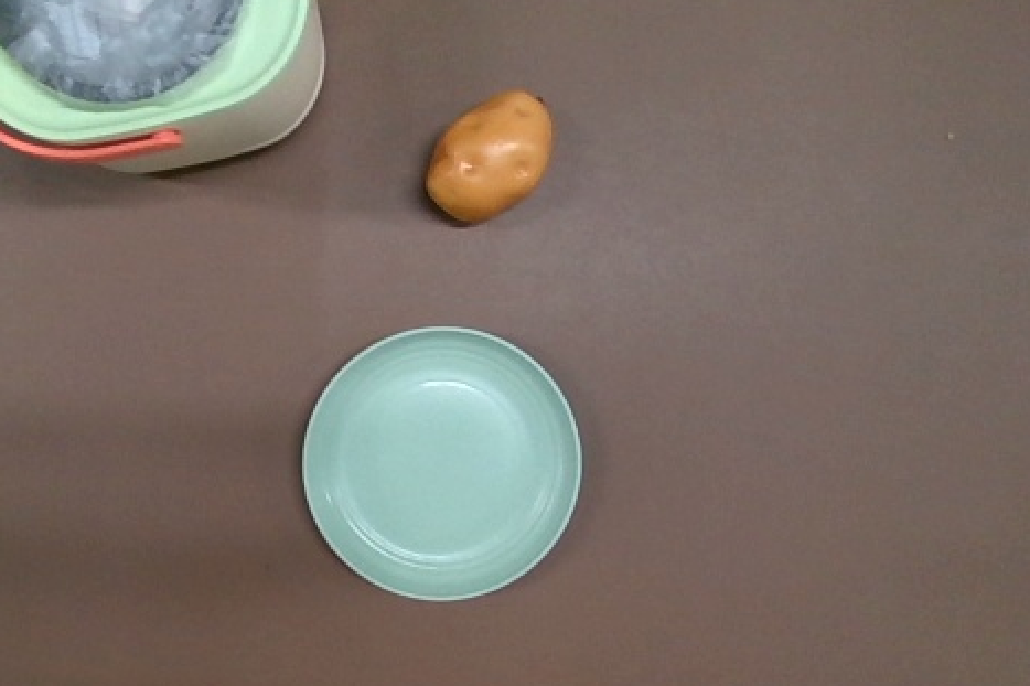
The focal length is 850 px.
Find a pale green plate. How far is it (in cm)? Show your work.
Pixel: (444, 464)
Edge pixels: (303, 464), (581, 464)
Span in pixels = 581 − 303 = 278 px
Actual span ≈ 20.0 cm
Depth = focal length × actual span / span in pixels = 850 × 20.0 / 278 = 61.2 cm
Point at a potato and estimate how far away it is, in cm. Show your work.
Pixel: (492, 155)
Edge pixels: (431, 198), (552, 117)
Span in pixels = √((552 − 431)² + (198 − 117)²) = 146 px
Actual span ≈ 9.2 cm
Depth = focal length × actual span / span in pixels = 850 × 9.2 / 146 = 53.6 cm
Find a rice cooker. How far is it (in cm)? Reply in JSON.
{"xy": [43, 54], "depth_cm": 41.9}
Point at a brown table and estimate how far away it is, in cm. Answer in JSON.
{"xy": [828, 605], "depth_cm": 64.8}
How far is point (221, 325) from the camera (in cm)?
62.0
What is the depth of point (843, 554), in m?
0.640
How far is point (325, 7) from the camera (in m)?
0.577
